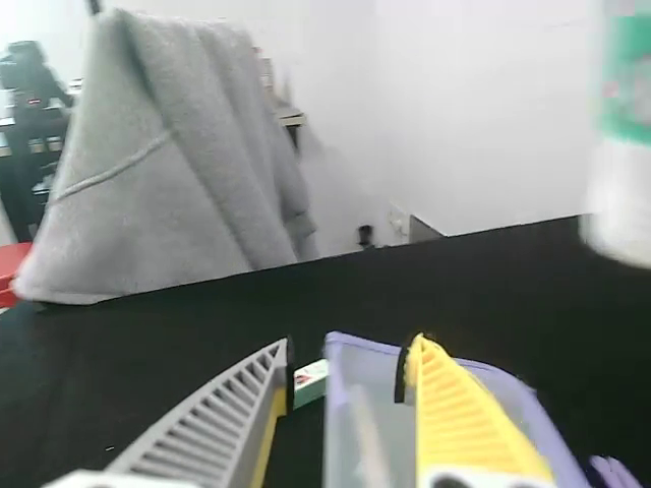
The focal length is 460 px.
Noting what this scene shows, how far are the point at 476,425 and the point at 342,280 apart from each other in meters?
0.351

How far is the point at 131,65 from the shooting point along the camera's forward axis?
0.429m

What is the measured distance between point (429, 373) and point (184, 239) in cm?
36.7

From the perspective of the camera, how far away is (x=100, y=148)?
1.380ft

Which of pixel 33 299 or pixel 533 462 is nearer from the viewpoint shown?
pixel 533 462

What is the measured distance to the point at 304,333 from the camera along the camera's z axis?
1.211 feet

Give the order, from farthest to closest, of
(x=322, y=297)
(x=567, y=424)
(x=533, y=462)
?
(x=322, y=297)
(x=567, y=424)
(x=533, y=462)

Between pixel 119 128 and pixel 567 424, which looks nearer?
pixel 567 424

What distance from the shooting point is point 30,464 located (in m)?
0.270

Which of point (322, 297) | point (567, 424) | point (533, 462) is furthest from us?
point (322, 297)

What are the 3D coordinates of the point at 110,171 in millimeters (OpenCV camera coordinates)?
(-183, -61, 416)

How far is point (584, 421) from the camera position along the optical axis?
0.284 m

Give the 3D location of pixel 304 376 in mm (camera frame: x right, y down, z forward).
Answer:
(-7, 93, 314)

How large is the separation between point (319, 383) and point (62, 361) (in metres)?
0.200

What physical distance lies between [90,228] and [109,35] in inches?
6.89

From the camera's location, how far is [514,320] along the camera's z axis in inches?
14.77

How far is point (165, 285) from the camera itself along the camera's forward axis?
0.443 meters

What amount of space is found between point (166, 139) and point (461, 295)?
30.9cm

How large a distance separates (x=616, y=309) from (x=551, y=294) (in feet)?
0.162

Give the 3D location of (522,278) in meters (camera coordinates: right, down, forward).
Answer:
(0.193, 0.036, 0.431)

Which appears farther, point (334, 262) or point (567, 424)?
point (334, 262)

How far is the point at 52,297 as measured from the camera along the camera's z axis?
41.8 cm

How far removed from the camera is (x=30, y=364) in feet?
1.149
